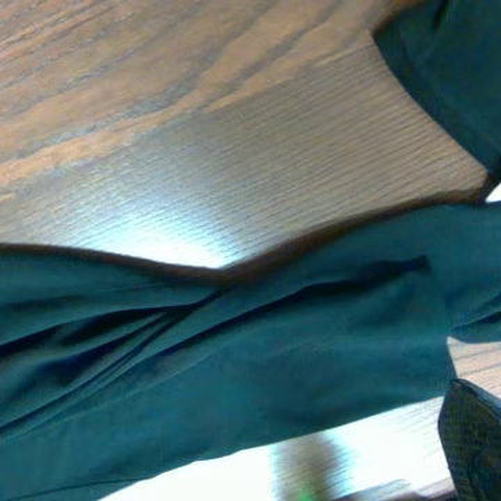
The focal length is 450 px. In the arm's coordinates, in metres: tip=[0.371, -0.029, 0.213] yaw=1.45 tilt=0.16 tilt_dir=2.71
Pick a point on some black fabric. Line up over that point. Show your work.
Black fabric: pixel (162, 369)
Spot straight below the gripper: (203, 211)
Offset right in the picture: about -0.030 m
Offset up in the picture: about -0.115 m
Picture right, in the arm's axes = (cos(yaw), sin(yaw)) = (cos(1.45), sin(1.45)) = (0.121, 0.993)
Picture up, in the arm's axes = (-sin(yaw), cos(yaw)) = (-0.993, 0.121)
Move = offset right * picture right + offset up * picture up = -0.030 * (0.121, 0.993) + (-0.115) * (-0.993, 0.121) = (0.111, -0.044) m
Target = tip + move = (0.371, -0.029) + (0.111, -0.044) = (0.482, -0.073) m
Length of the move = sqrt(0.111^2 + (-0.044)^2) = 0.119 m
Lined up to begin with (within 0.02 m)? 0.119 >= 0.02, so no
